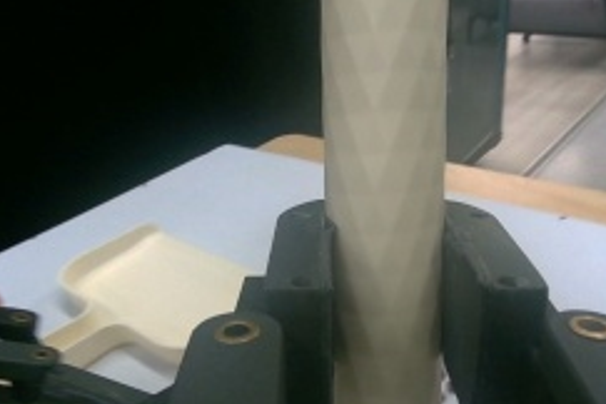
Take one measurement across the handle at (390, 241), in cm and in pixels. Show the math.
True span ≈ 1.8 cm
Edges: (337, 241), (440, 241)
Span in the image = 440 − 337 = 103 px
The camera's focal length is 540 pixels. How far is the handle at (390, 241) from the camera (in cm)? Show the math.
Distance = focal length × true span ÷ span in the image = 540 × 1.8 ÷ 103 = 9.4 cm
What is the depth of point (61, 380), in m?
0.140
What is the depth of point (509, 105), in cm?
276.0
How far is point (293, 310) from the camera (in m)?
0.075
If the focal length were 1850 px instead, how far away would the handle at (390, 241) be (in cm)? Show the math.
Distance = focal length × true span ÷ span in the image = 1850 × 1.8 ÷ 103 = 32.3 cm
